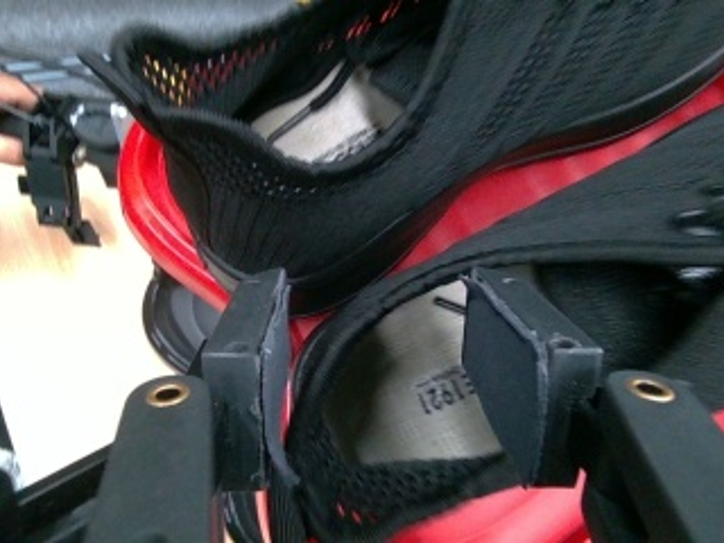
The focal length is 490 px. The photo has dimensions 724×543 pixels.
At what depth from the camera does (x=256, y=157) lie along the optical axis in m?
0.129

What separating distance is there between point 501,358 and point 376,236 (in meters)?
0.087

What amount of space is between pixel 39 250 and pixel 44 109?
0.182 meters

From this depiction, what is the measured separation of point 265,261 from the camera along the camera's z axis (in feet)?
0.547

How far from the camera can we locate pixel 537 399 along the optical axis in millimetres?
76

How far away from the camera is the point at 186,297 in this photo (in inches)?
16.43

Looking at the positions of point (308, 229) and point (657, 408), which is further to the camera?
point (308, 229)

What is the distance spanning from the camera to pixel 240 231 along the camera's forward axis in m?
0.158

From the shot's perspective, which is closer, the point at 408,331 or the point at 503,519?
the point at 408,331

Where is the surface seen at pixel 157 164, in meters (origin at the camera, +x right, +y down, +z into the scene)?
(-0.096, -0.051, 0.226)

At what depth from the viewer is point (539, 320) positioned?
81 mm

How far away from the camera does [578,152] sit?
21.6 cm

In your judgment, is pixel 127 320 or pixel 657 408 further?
pixel 127 320

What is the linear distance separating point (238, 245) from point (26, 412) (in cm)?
40.4

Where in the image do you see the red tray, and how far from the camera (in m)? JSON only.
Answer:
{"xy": [492, 193], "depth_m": 0.220}

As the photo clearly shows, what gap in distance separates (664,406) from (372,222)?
0.359 ft

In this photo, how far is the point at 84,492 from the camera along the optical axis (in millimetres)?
60

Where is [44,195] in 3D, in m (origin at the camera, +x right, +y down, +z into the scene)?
(-0.259, -0.062, 0.385)
